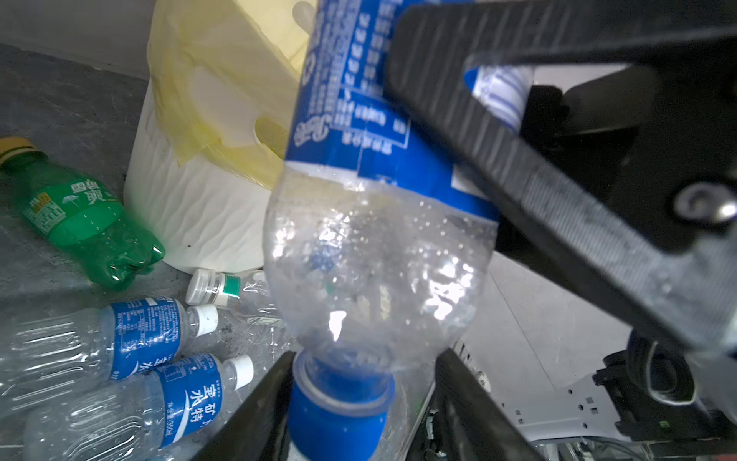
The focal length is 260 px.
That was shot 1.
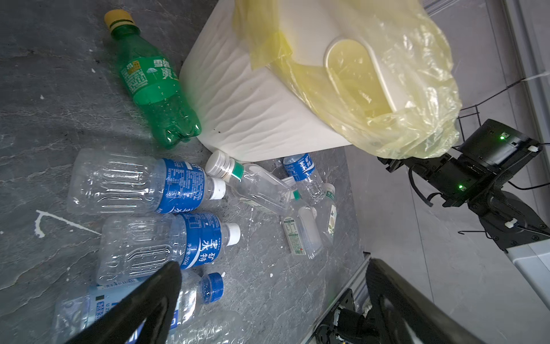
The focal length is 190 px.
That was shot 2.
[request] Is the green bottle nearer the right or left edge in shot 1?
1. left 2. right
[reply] 1
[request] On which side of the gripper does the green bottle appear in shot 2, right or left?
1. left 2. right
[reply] 1
